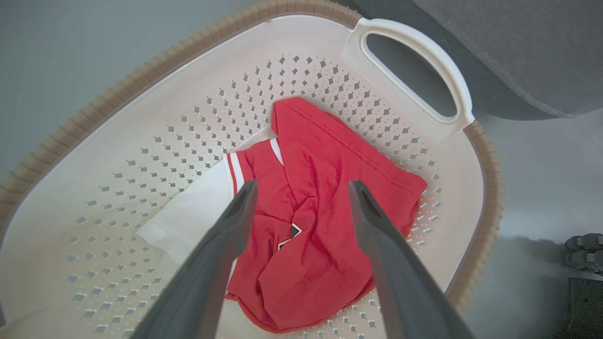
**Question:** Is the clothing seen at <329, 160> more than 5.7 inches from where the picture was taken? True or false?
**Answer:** True

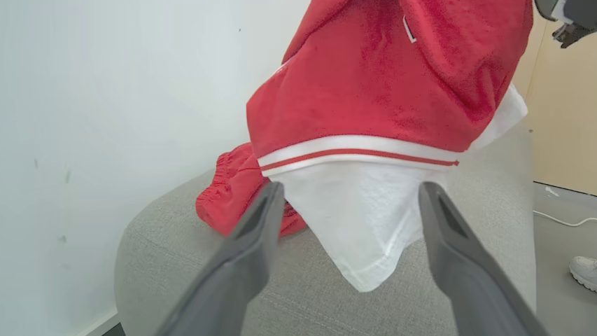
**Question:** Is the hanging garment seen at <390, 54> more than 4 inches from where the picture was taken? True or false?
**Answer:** True

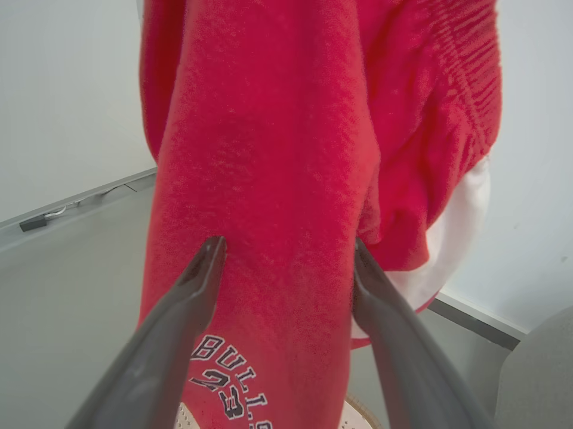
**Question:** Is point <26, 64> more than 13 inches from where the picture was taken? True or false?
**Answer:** True

